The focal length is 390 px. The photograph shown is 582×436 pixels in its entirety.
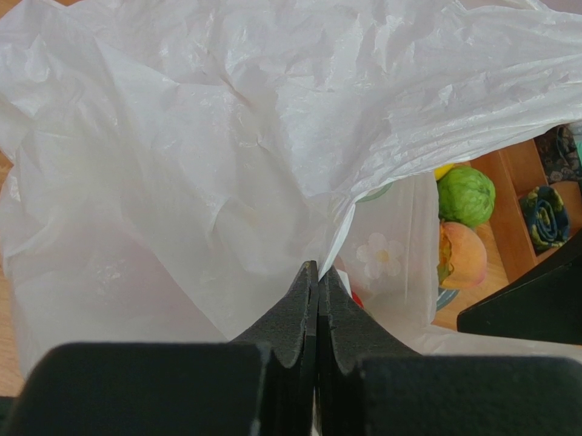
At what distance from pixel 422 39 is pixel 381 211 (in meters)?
0.153

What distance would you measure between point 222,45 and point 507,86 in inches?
5.46

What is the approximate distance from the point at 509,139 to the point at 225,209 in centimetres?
12.9

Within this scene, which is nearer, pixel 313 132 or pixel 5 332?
pixel 313 132

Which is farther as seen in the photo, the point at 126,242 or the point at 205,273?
the point at 126,242

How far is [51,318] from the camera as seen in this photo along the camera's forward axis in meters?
0.247

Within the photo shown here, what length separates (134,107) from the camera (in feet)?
0.682

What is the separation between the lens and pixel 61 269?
247mm

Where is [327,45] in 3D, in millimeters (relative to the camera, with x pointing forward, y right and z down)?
(190, 18, -84)

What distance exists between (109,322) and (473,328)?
0.223 metres

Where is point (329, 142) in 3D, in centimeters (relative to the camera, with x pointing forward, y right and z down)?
(17.7, 1.8, -3.4)

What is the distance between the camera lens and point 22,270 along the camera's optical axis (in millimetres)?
245

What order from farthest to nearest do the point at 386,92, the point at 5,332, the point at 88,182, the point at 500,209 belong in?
the point at 500,209
the point at 5,332
the point at 88,182
the point at 386,92

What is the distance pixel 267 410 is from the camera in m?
0.037

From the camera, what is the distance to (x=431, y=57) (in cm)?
17.5

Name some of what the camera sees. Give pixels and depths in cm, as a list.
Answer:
- peach [464,256]: 40.0 cm
- green round fruit [465,195]: 42.4 cm

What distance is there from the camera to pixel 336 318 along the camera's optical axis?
0.092 m

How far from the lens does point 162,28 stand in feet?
0.705
